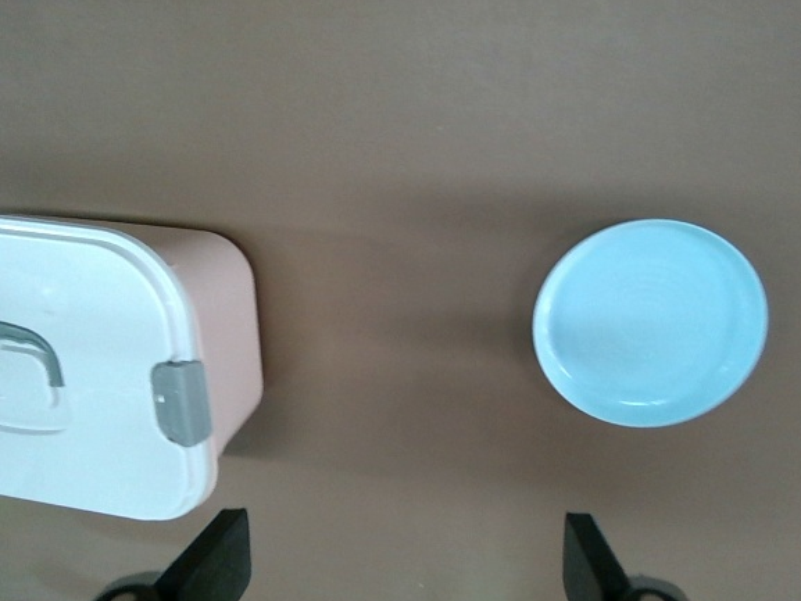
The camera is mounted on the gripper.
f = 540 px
The blue plate at pixel <648, 322>: how wide in cm?

19 cm

please estimate depth for the blue plate at pixel <648, 322>
(in cm)

The depth is 46 cm.

